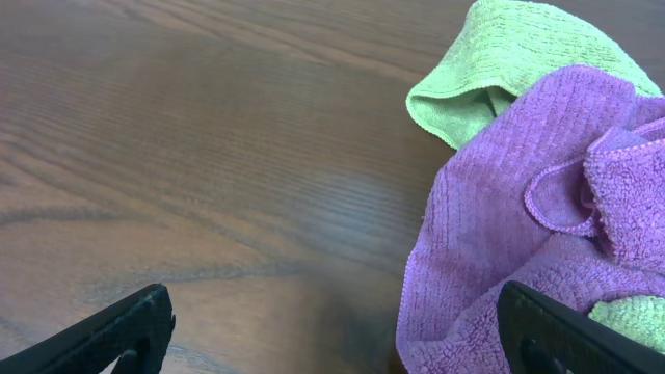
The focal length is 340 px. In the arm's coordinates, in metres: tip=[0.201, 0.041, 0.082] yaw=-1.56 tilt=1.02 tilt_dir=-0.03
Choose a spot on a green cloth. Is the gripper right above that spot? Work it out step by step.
Green cloth: at (634, 315)
Where the gripper would land: (318, 354)
Offset right in the image ~ 0.145 m
Offset up in the image ~ 0.013 m
Image right, in the arm's axes = (cos(yaw), sin(yaw)) = (cos(-1.56), sin(-1.56)) = (0.011, -1.000)
Image up, in the arm's axes = (-sin(yaw), cos(yaw)) = (1.000, 0.011)
Move = offset right * image right + offset up * image up = 0.145 * (0.011, -1.000) + 0.013 * (1.000, 0.011) = (0.015, -0.145) m
Goal = tip + move = (0.201, 0.041) + (0.015, -0.145) = (0.216, -0.104) m
Distance to move = sqrt(0.015**2 + (-0.145)**2) = 0.146 m
Lined up (within 0.02 m)? 0.146 >= 0.02, so no
